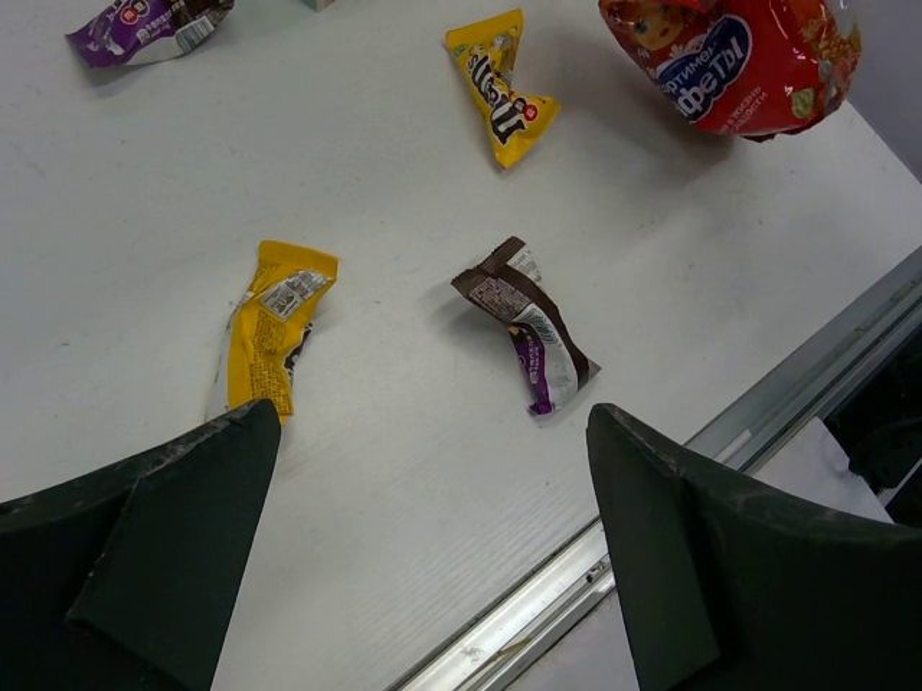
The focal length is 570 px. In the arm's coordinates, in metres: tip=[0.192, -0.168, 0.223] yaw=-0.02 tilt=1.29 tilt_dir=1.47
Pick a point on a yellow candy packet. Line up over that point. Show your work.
Yellow candy packet: at (267, 331)
Where the gripper would land: (344, 510)
Offset right in the image: about -0.056 m
Offset up in the image: about 0.097 m
Image right, in the arm's axes = (cos(yaw), sin(yaw)) = (cos(-0.02), sin(-0.02)) = (1.000, -0.020)
Image up, in the arm's axes = (-sin(yaw), cos(yaw)) = (0.020, 1.000)
Move = offset right * image right + offset up * image up = -0.056 * (1.000, -0.020) + 0.097 * (0.020, 1.000) = (-0.054, 0.098) m
New position = tip + move = (0.192, -0.168) + (-0.054, 0.098) = (0.138, -0.070) m
Distance to move = sqrt((-0.054)^2 + 0.098^2) = 0.112 m
Lined up before moving (within 0.02 m)? 0.112 >= 0.02, so no
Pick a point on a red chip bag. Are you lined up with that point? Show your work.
Red chip bag: at (754, 68)
Where the gripper would land: (344, 510)
Offset right in the image: about 0.254 m
Offset up in the image: about 0.300 m
Image right, in the arm's axes = (cos(yaw), sin(yaw)) = (cos(-0.02), sin(-0.02)) = (1.000, -0.020)
Image up, in the arm's axes = (-sin(yaw), cos(yaw)) = (0.020, 1.000)
Move = offset right * image right + offset up * image up = 0.254 * (1.000, -0.020) + 0.300 * (0.020, 1.000) = (0.260, 0.295) m
New position = tip + move = (0.192, -0.168) + (0.260, 0.295) = (0.452, 0.127) m
Distance to move = sqrt(0.260^2 + 0.295^2) = 0.393 m
Lined up (within 0.02 m)? 0.393 >= 0.02, so no
